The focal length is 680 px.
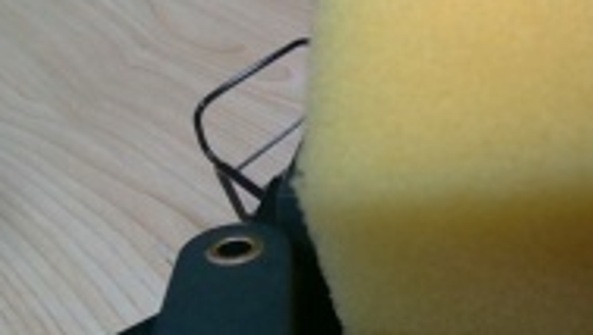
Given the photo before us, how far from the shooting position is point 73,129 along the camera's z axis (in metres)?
0.392

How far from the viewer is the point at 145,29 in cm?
44.1

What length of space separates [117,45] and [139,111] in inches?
2.64

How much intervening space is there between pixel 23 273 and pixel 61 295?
2.6 centimetres

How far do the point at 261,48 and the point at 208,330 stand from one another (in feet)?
1.137

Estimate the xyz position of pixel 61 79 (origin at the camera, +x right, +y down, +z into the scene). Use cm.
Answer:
(-13.3, -5.2, 42.5)

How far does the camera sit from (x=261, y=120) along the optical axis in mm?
363

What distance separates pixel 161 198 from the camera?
0.342m

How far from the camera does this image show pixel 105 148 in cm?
37.6

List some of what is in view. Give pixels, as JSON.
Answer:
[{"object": "foam", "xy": [506, 133]}]

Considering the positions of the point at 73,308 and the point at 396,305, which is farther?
the point at 73,308

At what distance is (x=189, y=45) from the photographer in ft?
1.377

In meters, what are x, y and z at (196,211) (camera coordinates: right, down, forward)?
(-0.044, 0.020, 0.330)

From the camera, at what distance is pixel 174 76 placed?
403 millimetres

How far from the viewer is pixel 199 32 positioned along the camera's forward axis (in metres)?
0.426
